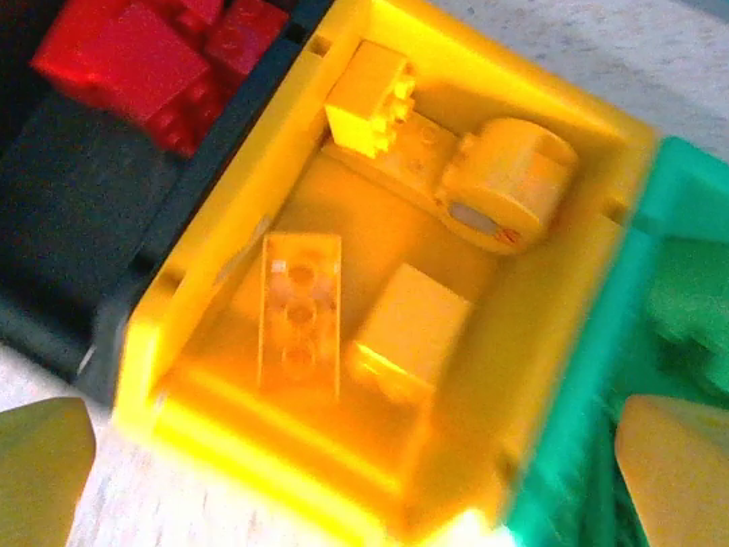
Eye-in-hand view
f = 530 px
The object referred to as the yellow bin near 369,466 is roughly 17.4 cm long.
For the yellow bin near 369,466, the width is 11.9 cm.
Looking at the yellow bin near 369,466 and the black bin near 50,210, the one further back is the black bin.
